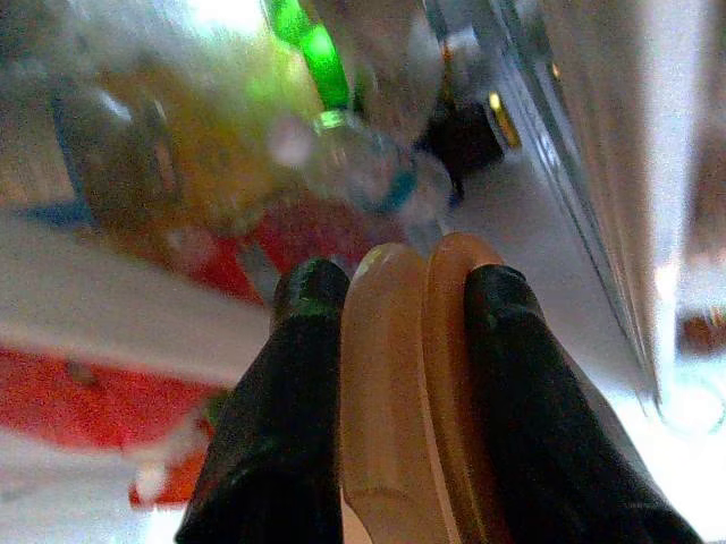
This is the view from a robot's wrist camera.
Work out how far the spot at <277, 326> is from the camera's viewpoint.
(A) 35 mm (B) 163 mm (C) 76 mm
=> (C) 76 mm
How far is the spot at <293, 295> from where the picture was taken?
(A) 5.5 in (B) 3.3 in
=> (B) 3.3 in
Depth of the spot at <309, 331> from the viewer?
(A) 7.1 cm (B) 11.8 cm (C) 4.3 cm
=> (A) 7.1 cm
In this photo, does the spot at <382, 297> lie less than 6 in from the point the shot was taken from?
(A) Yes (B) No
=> (A) Yes
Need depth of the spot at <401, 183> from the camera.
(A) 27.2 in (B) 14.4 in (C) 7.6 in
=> (B) 14.4 in
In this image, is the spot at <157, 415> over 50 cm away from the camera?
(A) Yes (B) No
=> (B) No
